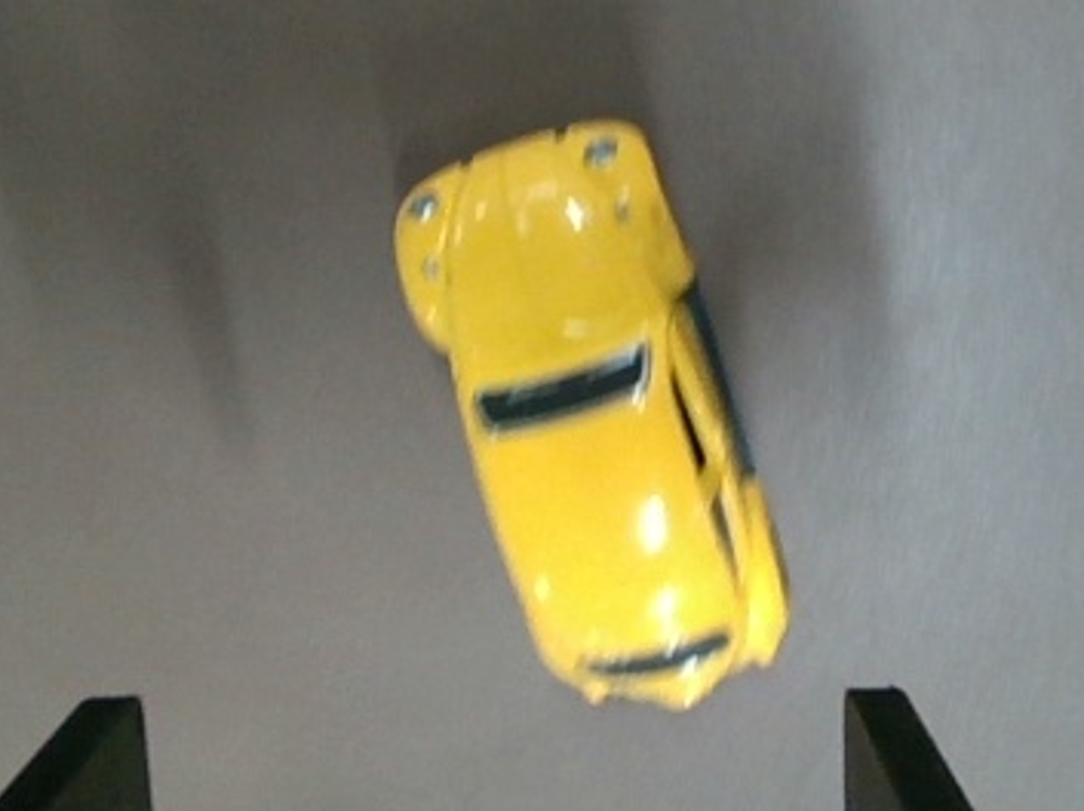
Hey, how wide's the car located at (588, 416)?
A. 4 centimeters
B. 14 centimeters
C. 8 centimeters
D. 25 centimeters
A.
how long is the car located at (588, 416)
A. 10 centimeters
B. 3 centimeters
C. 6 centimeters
A.
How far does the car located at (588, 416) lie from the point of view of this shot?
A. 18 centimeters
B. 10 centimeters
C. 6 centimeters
A.
